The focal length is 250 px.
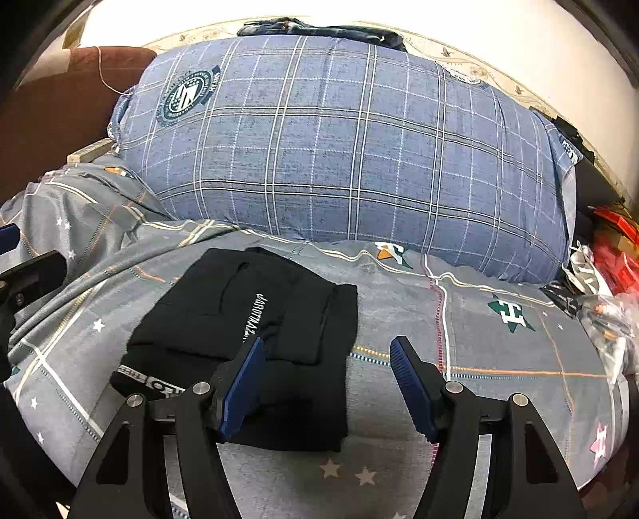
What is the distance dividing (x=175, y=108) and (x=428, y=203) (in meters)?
0.59

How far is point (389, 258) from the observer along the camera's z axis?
42.5 cm

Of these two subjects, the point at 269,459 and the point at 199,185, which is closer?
the point at 269,459

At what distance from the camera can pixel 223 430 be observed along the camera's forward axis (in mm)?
60

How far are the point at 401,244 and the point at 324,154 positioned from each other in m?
0.23

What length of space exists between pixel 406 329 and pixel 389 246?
0.22 metres

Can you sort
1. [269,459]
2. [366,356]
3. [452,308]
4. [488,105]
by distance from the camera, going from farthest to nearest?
1. [488,105]
2. [452,308]
3. [366,356]
4. [269,459]

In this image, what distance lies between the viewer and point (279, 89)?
376 millimetres

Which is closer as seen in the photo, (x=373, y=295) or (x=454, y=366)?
(x=454, y=366)

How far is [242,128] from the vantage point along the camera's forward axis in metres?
0.40

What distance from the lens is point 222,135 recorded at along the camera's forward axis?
40.1 cm

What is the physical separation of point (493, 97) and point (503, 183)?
22.5 cm

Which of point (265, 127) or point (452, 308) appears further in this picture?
point (265, 127)

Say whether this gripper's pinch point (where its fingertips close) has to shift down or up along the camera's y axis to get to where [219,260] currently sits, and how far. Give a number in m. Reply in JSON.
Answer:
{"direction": "up", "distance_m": 0.052}

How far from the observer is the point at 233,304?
204 mm

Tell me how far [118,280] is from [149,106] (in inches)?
17.47

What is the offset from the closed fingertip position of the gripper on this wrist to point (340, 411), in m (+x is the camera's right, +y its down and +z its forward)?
(0.010, 0.072, 0.045)

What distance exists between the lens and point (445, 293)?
0.34 meters

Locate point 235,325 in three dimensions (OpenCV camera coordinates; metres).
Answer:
(-0.072, 0.040, 0.185)

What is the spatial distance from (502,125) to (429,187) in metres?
0.27

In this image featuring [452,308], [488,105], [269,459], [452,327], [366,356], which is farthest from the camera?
[488,105]

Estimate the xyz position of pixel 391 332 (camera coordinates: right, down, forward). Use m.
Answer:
(0.075, 0.066, 0.271)

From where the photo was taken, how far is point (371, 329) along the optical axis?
0.890 ft

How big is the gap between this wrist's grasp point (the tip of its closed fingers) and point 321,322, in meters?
0.10

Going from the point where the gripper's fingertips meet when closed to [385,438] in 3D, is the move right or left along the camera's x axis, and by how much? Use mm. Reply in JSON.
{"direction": "right", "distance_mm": 51}

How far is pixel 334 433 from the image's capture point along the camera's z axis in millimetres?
162

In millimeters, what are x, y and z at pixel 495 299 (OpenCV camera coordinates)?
(292, 42, 350)
